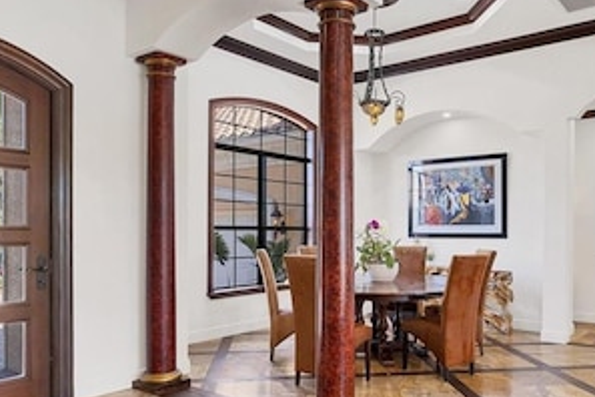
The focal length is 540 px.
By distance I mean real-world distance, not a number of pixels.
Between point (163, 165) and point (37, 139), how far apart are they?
0.84 meters

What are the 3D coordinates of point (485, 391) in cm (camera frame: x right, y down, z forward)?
(142, 145, 387)

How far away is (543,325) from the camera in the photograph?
18.4 ft

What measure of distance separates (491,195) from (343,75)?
14.2 feet

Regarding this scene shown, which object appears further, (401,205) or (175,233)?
(401,205)

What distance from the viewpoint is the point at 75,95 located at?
386cm

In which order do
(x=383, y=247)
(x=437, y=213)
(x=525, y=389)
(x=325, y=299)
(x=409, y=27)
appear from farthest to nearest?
(x=437, y=213) → (x=409, y=27) → (x=383, y=247) → (x=525, y=389) → (x=325, y=299)

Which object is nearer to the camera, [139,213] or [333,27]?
[333,27]

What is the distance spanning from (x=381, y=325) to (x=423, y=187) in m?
2.88

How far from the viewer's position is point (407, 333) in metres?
4.92

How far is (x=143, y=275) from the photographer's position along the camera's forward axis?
13.8 feet

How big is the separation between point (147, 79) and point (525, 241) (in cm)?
472

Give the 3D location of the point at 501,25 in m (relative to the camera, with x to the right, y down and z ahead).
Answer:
(2.08, -1.74, 5.41)

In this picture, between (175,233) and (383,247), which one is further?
(383,247)

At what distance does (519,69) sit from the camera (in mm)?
5835

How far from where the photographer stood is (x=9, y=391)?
3535 mm

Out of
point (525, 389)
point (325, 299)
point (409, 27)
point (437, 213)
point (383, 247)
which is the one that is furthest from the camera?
point (437, 213)

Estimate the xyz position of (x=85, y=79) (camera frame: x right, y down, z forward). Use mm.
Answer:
(-1457, -817, 3928)

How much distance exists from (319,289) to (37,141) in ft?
7.12

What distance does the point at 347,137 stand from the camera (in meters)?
3.07

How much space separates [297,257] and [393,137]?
3.78 metres

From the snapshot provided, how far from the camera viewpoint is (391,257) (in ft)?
16.6

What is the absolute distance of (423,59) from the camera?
21.4ft
